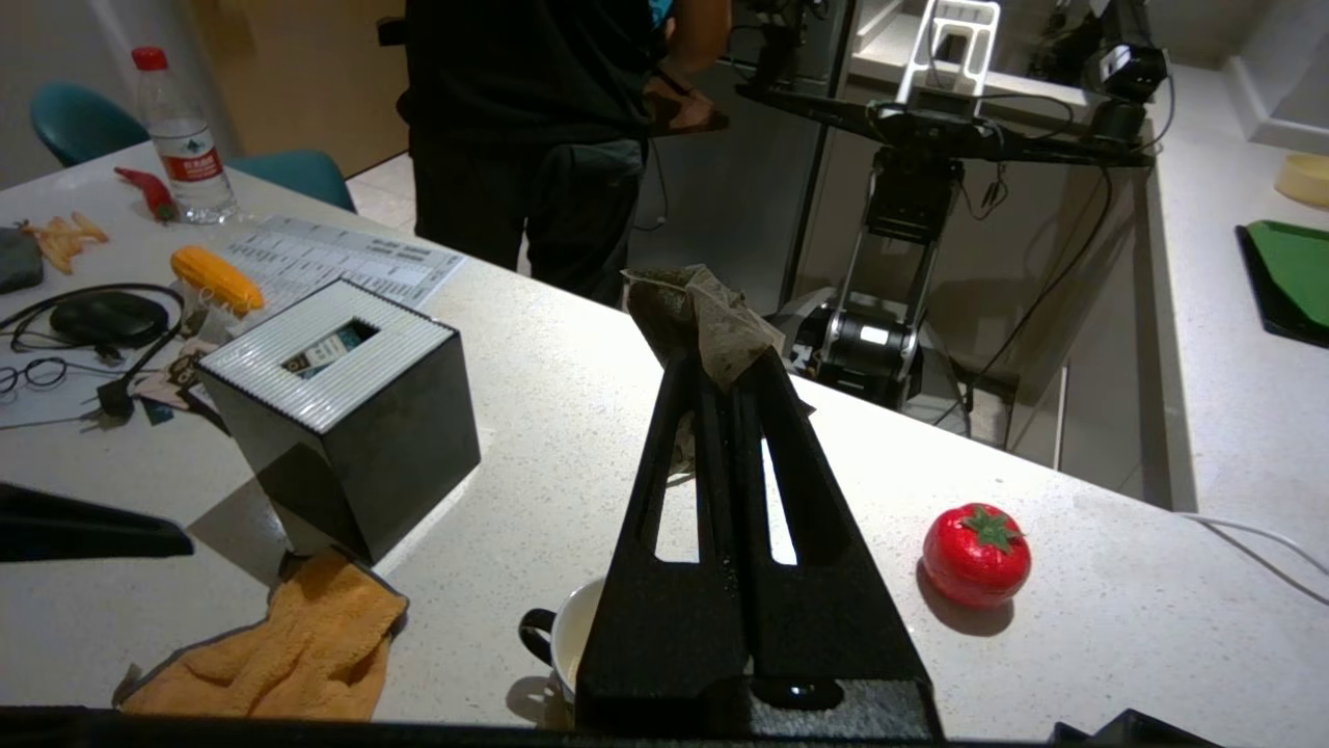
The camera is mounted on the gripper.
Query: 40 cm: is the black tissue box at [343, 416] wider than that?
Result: No
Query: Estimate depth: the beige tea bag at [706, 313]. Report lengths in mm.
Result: I'd say 113 mm.
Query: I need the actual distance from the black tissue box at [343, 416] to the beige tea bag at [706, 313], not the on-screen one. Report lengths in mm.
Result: ~404 mm
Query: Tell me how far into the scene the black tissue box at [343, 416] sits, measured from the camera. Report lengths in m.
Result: Maybe 0.448 m.
